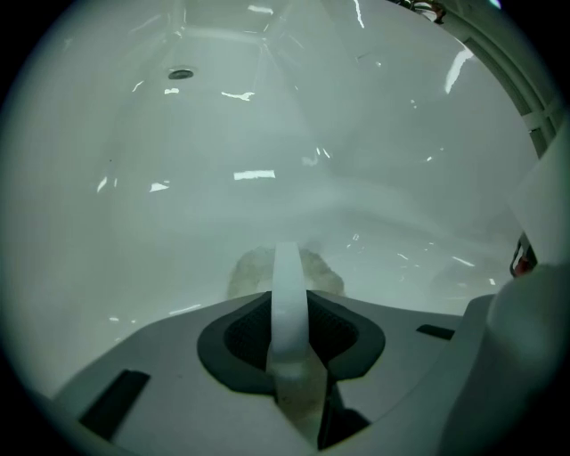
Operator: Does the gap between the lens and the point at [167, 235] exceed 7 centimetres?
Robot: yes
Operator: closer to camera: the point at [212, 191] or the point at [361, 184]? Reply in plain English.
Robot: The point at [212, 191].
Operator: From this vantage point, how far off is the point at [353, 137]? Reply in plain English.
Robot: 24.5 centimetres or so.
